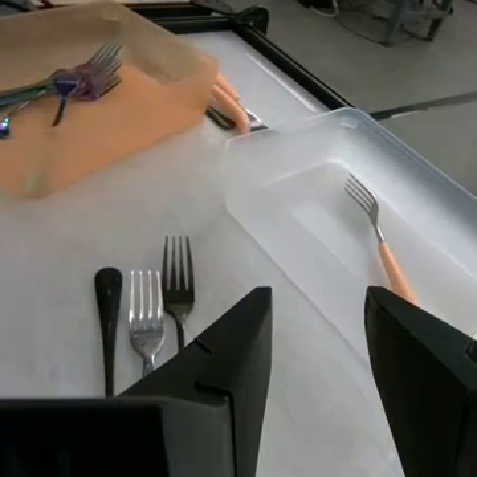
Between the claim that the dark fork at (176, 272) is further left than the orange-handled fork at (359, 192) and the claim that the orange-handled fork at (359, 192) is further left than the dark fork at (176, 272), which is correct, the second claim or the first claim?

The first claim.

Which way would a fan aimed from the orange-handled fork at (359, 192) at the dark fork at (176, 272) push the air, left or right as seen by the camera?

Left.

